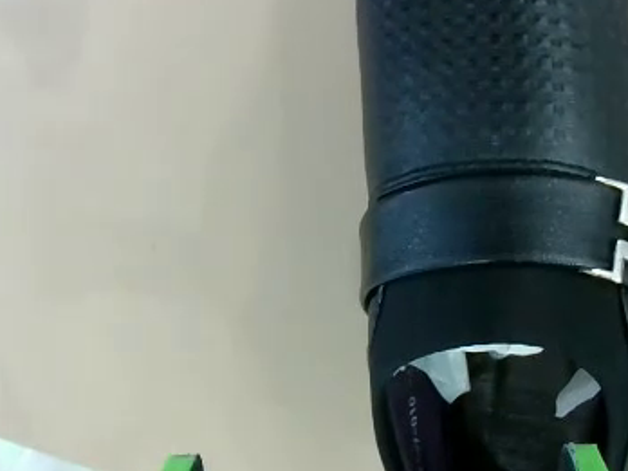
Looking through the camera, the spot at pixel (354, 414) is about 11.1 in away.
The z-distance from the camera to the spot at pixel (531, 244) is 5.7 in.
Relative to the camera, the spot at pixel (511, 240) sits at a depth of 5.7 in.
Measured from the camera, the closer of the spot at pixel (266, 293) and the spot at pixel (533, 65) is the spot at pixel (533, 65).
